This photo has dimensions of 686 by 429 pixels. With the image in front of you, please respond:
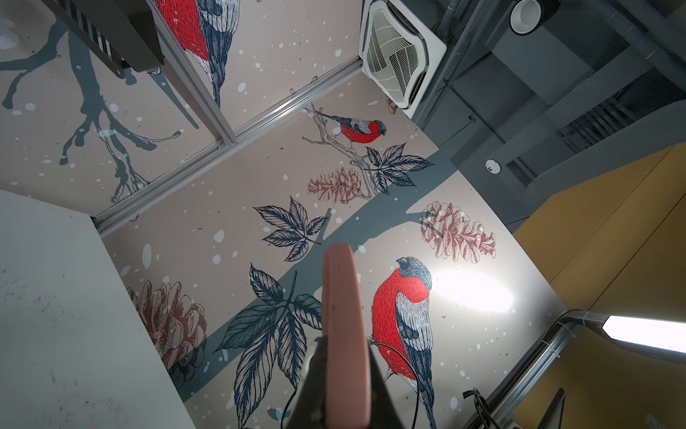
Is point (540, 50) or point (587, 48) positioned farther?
point (540, 50)

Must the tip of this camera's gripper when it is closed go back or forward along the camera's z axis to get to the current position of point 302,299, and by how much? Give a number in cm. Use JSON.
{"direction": "forward", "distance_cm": 56.9}

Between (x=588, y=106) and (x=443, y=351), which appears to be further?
(x=588, y=106)

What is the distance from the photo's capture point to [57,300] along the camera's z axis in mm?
435

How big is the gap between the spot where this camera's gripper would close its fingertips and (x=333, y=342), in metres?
0.026

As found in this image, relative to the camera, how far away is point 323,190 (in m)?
0.747

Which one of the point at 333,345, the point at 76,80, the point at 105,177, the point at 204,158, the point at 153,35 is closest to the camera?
the point at 333,345

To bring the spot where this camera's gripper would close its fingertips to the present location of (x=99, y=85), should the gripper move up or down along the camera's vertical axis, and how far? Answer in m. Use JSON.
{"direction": "up", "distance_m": 0.274}

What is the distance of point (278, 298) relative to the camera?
2.173 feet

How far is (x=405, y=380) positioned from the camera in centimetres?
63.1

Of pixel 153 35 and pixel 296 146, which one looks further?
pixel 296 146

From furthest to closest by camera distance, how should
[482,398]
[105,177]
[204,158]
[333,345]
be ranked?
[204,158], [105,177], [482,398], [333,345]

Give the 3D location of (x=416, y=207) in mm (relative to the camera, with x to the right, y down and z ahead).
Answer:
(227, -5, 737)

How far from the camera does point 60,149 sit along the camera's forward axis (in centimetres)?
50.2

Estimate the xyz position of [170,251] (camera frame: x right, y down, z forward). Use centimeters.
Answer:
(-48.8, 11.3, 69.0)

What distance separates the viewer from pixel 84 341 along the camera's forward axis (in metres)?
0.436

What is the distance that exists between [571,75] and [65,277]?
7.986 ft

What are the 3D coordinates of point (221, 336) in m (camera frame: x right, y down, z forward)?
(-0.318, 0.314, 0.639)

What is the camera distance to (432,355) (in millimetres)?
650

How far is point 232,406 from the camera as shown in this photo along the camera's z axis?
1.976 feet

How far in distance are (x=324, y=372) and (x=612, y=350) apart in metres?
1.118

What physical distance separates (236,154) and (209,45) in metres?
0.300

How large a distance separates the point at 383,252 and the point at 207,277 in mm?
501

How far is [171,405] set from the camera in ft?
1.693

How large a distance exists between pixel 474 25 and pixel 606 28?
70.7cm

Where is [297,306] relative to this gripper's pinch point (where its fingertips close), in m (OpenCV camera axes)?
(-0.120, 0.197, 0.565)

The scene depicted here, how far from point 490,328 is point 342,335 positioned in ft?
2.587
